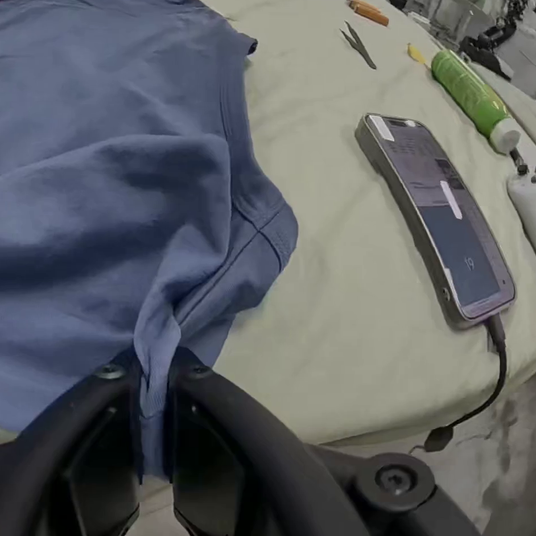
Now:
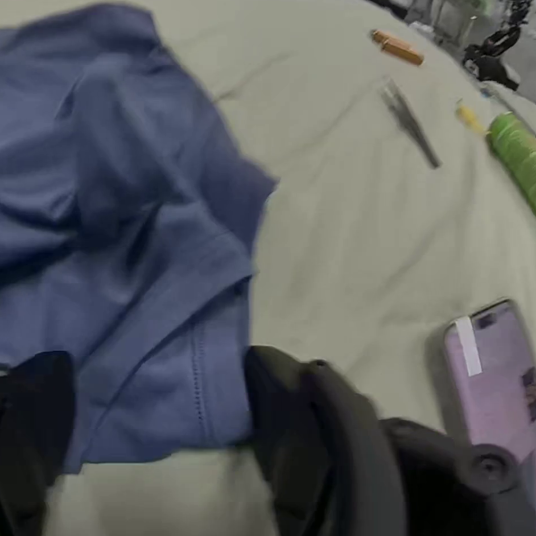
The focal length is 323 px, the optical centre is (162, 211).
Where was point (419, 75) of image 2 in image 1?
[383, 30]
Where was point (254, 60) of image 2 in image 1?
[248, 4]
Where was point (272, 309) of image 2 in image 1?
[257, 93]
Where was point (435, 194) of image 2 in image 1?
[369, 77]
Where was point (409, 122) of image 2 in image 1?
[358, 45]
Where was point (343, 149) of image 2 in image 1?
[303, 48]
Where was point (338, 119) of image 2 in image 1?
[303, 36]
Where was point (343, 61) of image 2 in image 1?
[316, 12]
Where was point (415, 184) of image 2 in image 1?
[353, 70]
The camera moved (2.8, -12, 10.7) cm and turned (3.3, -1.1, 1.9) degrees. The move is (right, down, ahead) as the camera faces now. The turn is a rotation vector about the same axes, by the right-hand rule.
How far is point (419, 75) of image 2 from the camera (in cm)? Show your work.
In image 1: (383, 30)
Lens distortion: too large to triangulate
Estimated depth ≈ 33.3 cm
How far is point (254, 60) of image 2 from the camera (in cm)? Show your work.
In image 1: (248, 4)
Lens distortion: too large to triangulate
Estimated depth ≈ 28.5 cm
